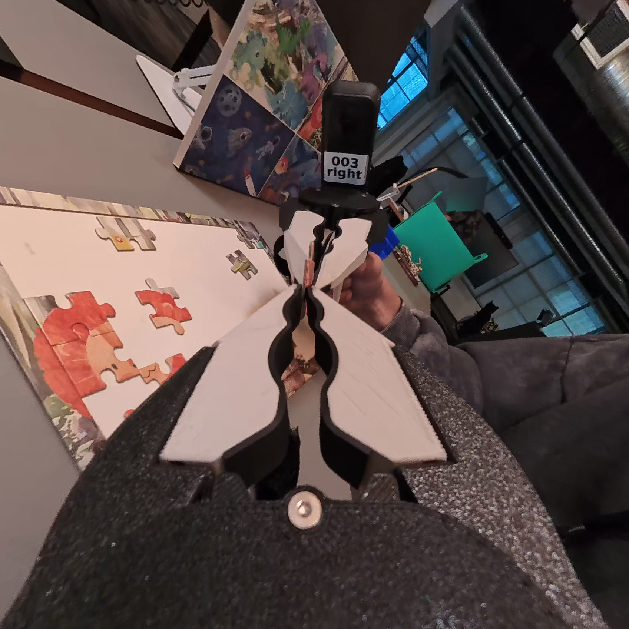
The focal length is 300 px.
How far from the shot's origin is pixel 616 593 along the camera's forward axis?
0.761 ft

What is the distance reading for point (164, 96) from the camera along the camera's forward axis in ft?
1.37

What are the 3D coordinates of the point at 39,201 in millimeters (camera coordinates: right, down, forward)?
(-182, -74, 194)

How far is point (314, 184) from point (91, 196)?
40.4cm

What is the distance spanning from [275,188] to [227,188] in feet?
0.33

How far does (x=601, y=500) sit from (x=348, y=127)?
0.41m

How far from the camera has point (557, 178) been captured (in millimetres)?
4670

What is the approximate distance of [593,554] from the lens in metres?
0.27

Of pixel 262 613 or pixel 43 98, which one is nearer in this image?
pixel 262 613

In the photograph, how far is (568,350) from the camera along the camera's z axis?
1.324 feet

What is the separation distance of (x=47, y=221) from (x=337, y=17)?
17.34 inches

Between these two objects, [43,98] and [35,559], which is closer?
[35,559]

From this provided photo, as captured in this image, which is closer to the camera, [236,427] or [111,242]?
[236,427]

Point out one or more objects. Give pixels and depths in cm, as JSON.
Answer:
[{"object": "propped picture board", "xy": [261, 88], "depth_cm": 34.2}, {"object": "grey table", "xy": [30, 146], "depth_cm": 21.2}]

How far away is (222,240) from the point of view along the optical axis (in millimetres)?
336

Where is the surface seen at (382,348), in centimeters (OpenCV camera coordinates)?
(2.1, 1.1, 9.5)

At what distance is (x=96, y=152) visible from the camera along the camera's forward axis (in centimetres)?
25.9

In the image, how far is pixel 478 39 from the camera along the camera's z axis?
4.48 meters
